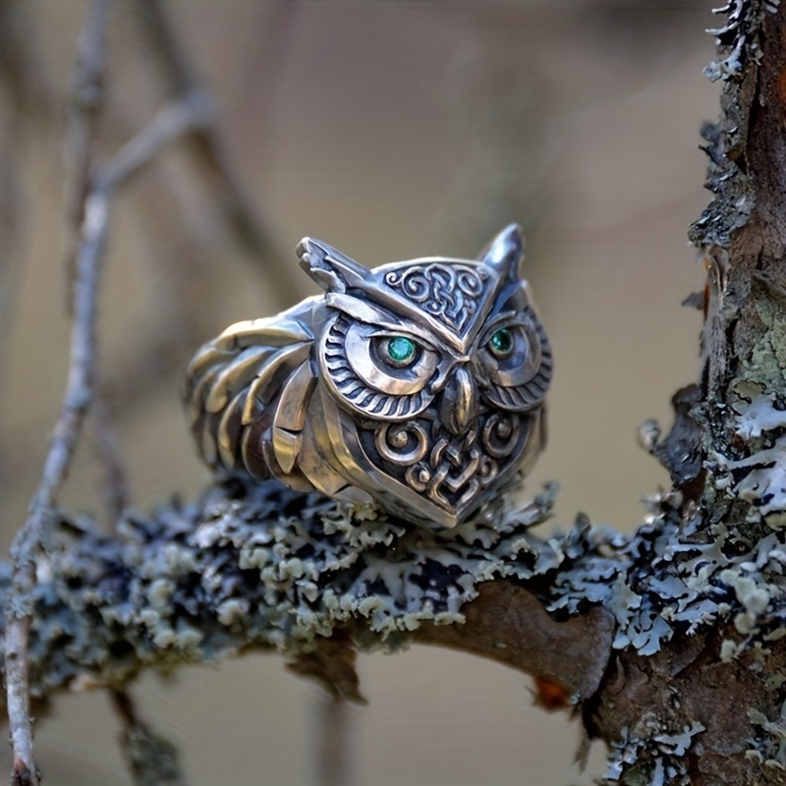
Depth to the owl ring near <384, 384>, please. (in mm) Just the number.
116
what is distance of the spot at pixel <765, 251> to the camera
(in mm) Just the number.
113
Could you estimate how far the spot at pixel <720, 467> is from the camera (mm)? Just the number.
113
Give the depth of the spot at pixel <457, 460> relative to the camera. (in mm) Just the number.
119
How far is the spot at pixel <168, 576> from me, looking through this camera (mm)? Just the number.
129
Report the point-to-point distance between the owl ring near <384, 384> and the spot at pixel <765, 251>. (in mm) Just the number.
31
